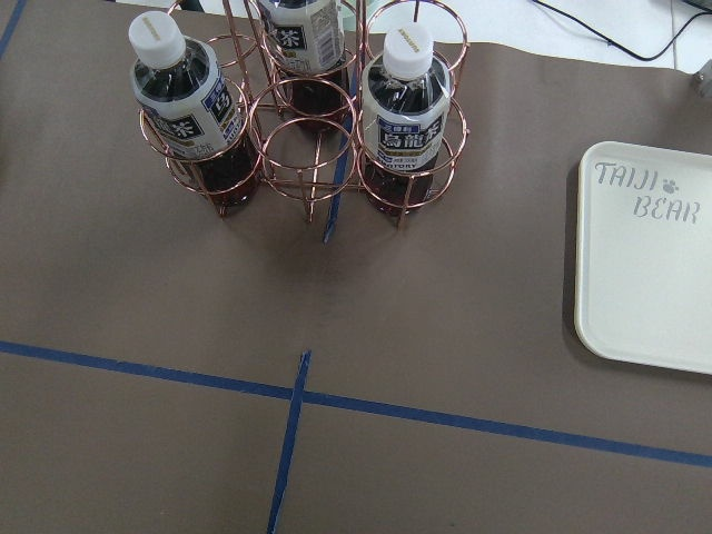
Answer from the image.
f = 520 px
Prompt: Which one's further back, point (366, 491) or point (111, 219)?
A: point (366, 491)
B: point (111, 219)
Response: B: point (111, 219)

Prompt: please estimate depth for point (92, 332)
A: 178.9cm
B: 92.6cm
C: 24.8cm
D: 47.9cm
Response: D: 47.9cm

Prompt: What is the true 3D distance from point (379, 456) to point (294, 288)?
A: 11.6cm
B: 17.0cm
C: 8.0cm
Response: B: 17.0cm

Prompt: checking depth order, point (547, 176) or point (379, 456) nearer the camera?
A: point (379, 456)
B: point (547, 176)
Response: A: point (379, 456)

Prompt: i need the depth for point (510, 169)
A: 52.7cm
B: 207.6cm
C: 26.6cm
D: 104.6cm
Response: A: 52.7cm

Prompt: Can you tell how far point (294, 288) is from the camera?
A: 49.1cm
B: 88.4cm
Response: A: 49.1cm

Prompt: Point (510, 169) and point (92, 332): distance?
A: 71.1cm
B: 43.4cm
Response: B: 43.4cm

